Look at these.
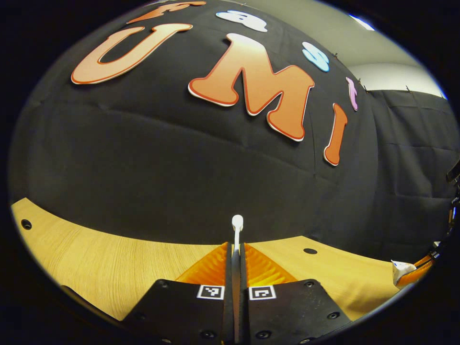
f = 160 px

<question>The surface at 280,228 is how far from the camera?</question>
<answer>0.530 m</answer>
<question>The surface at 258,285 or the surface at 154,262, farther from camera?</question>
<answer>The surface at 154,262</answer>
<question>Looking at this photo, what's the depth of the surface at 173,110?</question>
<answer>0.297 m</answer>
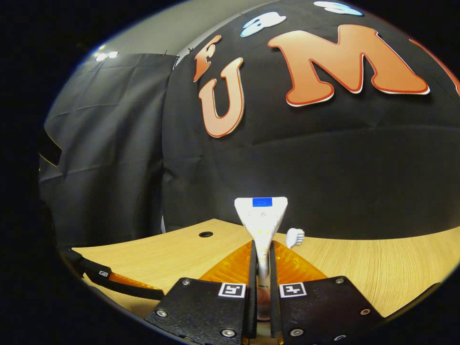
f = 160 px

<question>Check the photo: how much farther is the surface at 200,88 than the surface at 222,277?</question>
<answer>0.538 m</answer>
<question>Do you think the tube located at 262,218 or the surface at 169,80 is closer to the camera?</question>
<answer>The tube located at 262,218</answer>
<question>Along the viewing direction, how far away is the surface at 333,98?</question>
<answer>0.231 m</answer>
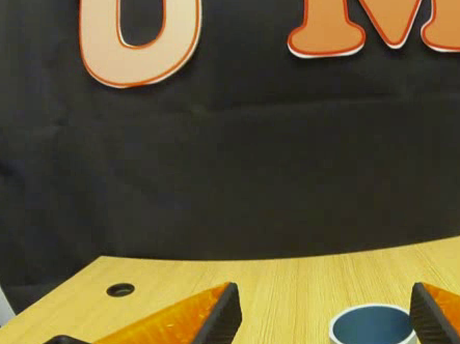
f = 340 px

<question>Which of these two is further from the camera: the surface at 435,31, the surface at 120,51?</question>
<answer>The surface at 120,51</answer>
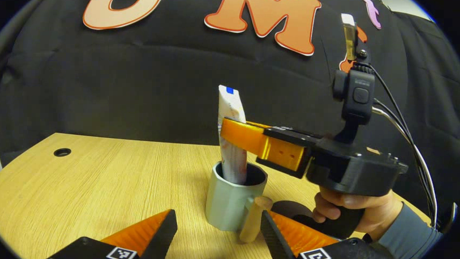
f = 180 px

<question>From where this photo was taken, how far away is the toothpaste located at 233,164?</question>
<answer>0.205 m</answer>
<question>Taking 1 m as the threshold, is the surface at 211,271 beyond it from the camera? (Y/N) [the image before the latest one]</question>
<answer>N</answer>
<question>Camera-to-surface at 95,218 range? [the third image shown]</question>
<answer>0.700 m</answer>
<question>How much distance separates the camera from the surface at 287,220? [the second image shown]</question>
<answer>0.375 m</answer>
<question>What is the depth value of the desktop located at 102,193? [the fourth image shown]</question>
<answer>0.226 m</answer>
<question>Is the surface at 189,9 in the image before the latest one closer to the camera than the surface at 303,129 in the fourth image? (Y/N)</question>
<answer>Y</answer>
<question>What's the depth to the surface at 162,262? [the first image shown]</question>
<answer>0.258 m</answer>
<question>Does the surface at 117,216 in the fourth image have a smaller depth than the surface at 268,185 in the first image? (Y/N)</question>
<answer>Y</answer>
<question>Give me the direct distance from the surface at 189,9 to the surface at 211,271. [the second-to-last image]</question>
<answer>0.547 m</answer>
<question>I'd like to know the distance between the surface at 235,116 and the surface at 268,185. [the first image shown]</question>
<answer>0.248 m</answer>
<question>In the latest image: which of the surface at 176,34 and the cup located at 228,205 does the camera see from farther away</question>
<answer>The surface at 176,34</answer>
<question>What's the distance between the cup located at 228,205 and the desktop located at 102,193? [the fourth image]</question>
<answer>0.231 m</answer>
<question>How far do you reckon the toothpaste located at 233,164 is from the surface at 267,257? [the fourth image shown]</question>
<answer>0.168 m</answer>
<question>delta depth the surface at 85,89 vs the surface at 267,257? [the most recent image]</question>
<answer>0.197 m</answer>
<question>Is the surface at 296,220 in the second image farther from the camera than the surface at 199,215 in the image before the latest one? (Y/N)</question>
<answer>N</answer>
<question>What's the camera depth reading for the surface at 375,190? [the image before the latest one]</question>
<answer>0.544 m</answer>
